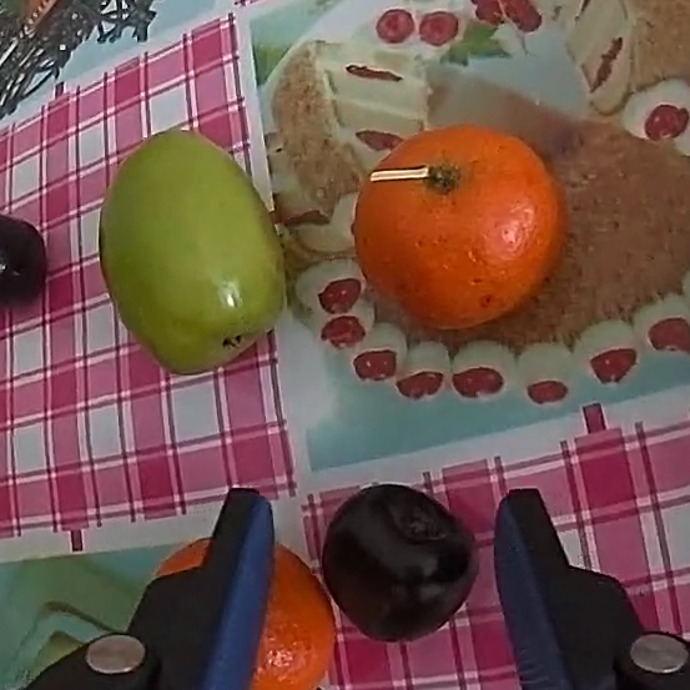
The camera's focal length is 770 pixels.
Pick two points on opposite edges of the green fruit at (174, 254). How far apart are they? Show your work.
True size: about 3.5 cm
Opposite edges: (108, 288), (266, 210)
Size in the image = sqrt((266 - 108)^2 + (288 - 210)^2) = 176 px
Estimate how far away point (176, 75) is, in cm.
19.0
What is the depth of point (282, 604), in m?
0.125
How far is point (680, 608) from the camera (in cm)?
12.2
